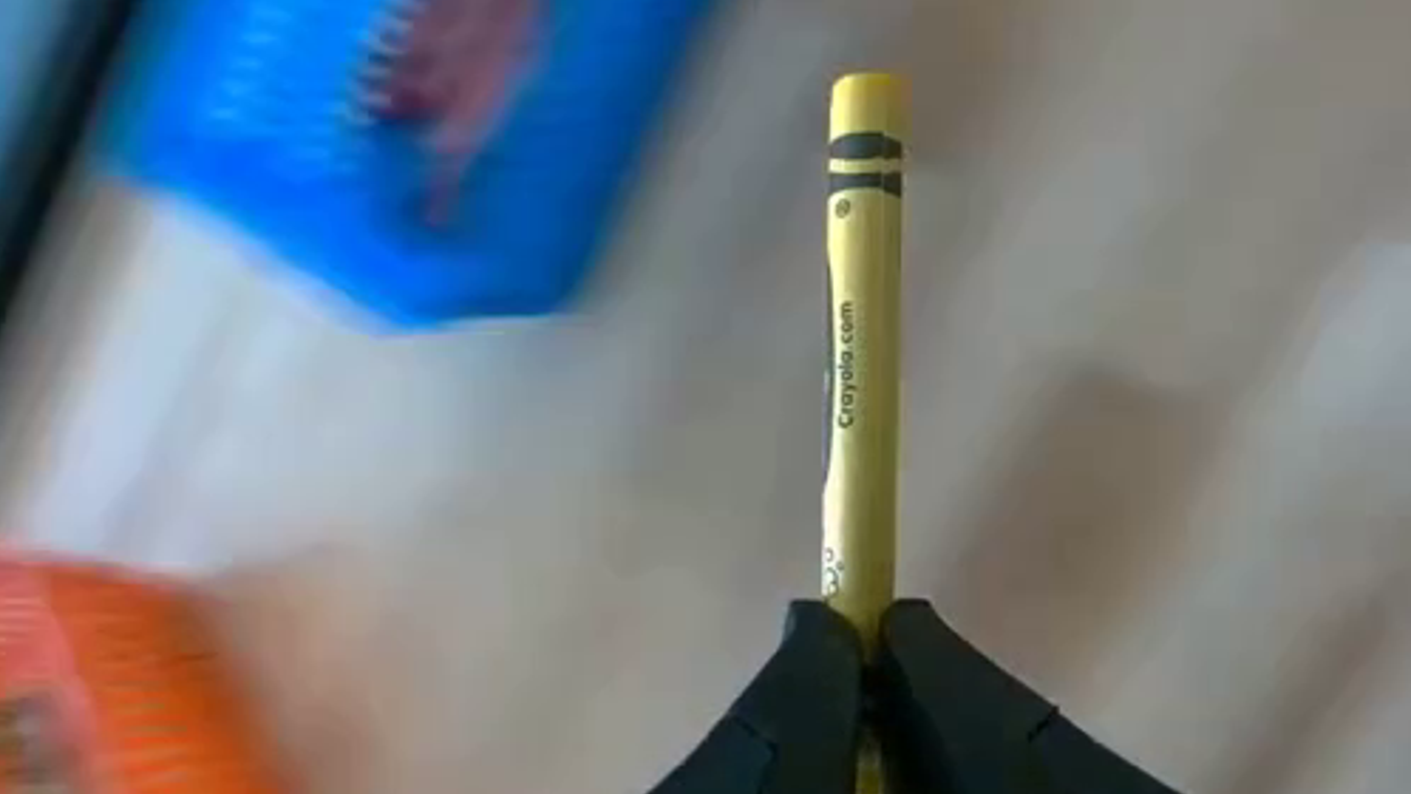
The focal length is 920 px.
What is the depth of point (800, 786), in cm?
6.3
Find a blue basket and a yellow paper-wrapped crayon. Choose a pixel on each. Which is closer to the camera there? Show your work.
Blue basket: pixel (406, 143), depth ≈ 25.6 cm
Yellow paper-wrapped crayon: pixel (857, 341), depth ≈ 9.9 cm
Compare the depths: 9.9 < 25.6
Answer: yellow paper-wrapped crayon
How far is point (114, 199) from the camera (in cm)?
30.4
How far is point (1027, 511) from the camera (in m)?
0.201
